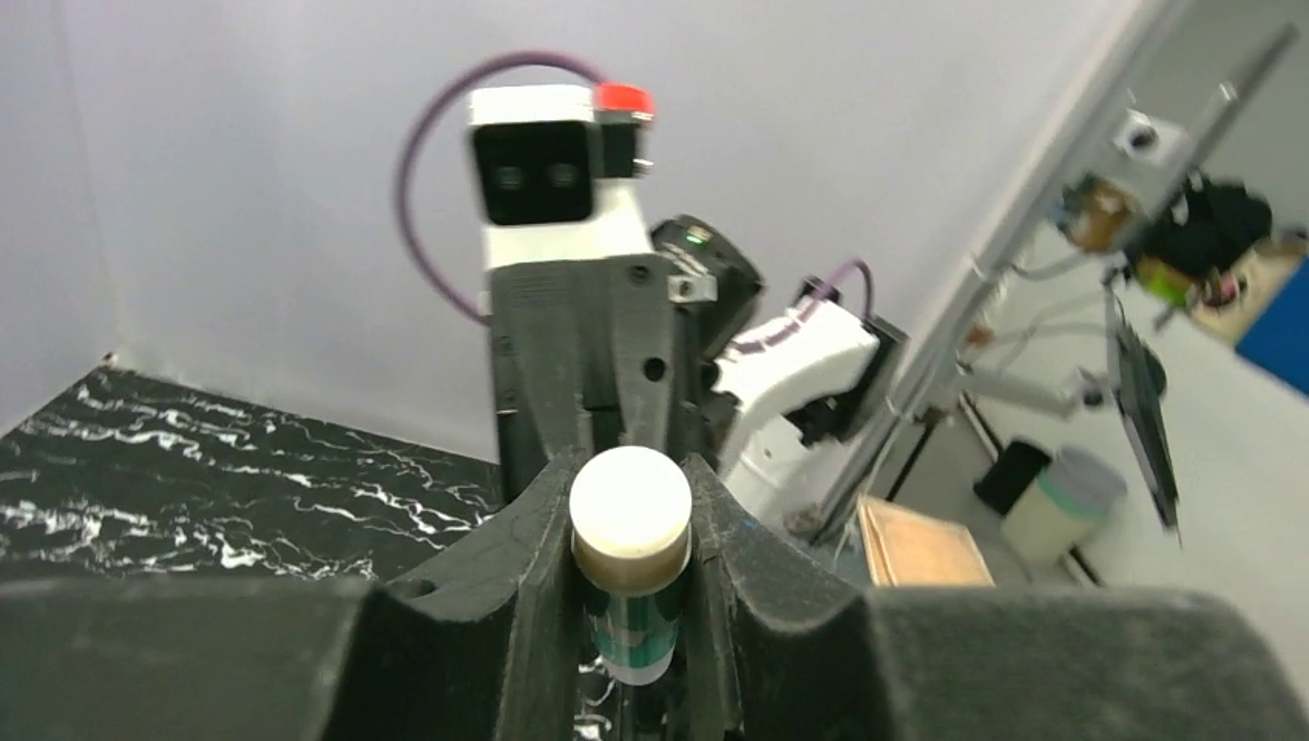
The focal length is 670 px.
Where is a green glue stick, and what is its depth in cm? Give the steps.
Location: (629, 494)
Edges: (578, 565), (686, 565)
Size in the image = 686 - 578 = 108 px
True size ~ 1.6 cm
Depth = focal length * true size / size in the image = 670 * 1.6 / 108 = 9.9 cm
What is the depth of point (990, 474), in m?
2.82
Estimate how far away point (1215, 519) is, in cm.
213.3
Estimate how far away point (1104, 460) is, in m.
2.48
